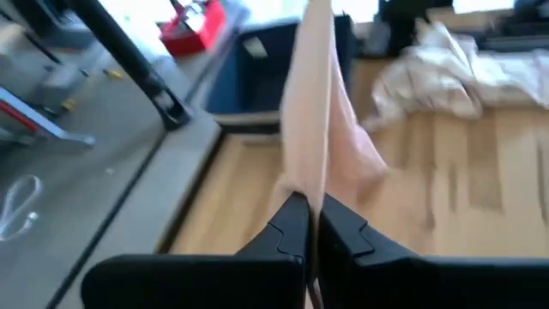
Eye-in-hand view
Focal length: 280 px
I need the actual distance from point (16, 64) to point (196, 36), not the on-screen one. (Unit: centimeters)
About 220.3cm apart.
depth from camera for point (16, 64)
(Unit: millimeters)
The depth is 2996mm.
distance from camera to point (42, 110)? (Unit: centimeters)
261.2cm from the camera.
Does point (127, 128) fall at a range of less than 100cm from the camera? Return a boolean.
False
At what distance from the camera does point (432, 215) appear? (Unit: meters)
It's about 0.436m away.
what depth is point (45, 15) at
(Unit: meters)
Its depth is about 3.432m.
